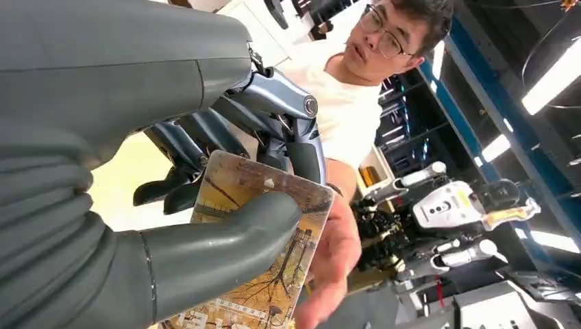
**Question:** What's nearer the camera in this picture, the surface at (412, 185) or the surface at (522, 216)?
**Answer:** The surface at (522, 216).

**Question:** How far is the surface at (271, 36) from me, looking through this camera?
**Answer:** 0.58 metres.

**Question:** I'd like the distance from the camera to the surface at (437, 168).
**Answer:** 2.01 metres.

